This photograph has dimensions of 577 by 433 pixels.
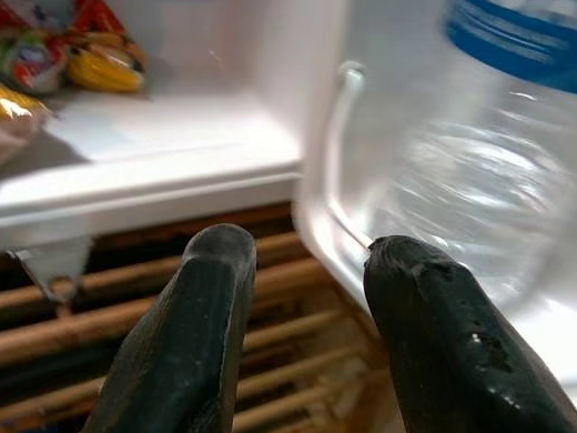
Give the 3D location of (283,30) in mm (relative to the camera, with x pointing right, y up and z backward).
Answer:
(-4, 134, -321)

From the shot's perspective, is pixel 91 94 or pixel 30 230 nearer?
pixel 30 230

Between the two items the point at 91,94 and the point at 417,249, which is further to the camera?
the point at 91,94

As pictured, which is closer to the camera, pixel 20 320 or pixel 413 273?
pixel 413 273

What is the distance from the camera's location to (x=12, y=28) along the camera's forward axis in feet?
1.076

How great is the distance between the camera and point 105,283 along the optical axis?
26.1cm

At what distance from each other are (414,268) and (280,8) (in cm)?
28.9

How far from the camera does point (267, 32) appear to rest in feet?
1.125

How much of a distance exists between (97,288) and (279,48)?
210 mm

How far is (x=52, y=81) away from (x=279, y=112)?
0.544 ft

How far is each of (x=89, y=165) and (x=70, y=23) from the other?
0.471ft

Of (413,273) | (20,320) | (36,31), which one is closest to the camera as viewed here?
(413,273)

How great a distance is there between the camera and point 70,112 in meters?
0.323

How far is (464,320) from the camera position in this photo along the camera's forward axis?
0.065 metres

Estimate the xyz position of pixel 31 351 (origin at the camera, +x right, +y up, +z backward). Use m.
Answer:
(-0.134, -0.070, -0.232)

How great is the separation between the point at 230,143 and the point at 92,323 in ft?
0.490

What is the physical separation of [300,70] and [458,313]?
27.0 centimetres

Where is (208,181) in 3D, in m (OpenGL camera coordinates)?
(-0.052, 0.022, -0.288)

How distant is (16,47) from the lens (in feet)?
1.025

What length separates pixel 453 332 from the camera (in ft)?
0.212

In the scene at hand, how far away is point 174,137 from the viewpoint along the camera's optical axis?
0.318 meters

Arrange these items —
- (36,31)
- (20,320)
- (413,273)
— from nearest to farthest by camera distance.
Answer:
(413,273) → (20,320) → (36,31)

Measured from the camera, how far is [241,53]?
0.386m
